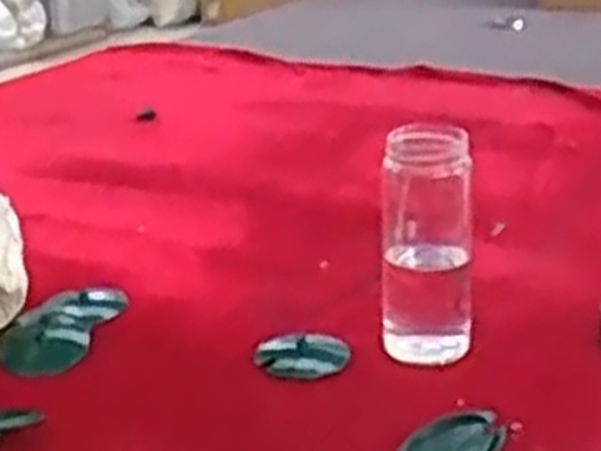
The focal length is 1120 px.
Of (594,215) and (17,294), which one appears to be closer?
(17,294)

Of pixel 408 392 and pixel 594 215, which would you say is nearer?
pixel 408 392

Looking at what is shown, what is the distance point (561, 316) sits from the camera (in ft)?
3.040

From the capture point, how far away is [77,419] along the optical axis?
0.845 m

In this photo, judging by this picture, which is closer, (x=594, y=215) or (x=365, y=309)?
(x=365, y=309)

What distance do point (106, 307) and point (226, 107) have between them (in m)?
0.747

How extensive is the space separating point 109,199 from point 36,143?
350mm

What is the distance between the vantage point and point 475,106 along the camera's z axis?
158.5cm

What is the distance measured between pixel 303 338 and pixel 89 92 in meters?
0.920

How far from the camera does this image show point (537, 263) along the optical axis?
1017 mm

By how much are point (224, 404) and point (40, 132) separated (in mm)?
877

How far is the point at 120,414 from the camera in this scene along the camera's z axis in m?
0.858

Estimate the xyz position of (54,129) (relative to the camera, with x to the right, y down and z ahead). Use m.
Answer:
(-0.363, -0.141, 1.641)

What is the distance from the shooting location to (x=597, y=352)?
2.923ft

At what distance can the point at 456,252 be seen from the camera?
35.61 inches

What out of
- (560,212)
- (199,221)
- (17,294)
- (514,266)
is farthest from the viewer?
(199,221)

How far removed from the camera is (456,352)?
0.914 meters

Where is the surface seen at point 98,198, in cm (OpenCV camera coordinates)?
(-24.2, -3.3, 134.0)

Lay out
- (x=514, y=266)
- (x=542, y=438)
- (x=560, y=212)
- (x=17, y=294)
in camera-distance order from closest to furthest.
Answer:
(x=542, y=438), (x=17, y=294), (x=514, y=266), (x=560, y=212)

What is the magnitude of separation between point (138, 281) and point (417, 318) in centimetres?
29.8

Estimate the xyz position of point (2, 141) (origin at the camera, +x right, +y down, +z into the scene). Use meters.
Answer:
(-0.427, -0.120, 1.592)

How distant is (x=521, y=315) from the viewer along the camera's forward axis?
37.03 inches

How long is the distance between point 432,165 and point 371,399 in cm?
18.6
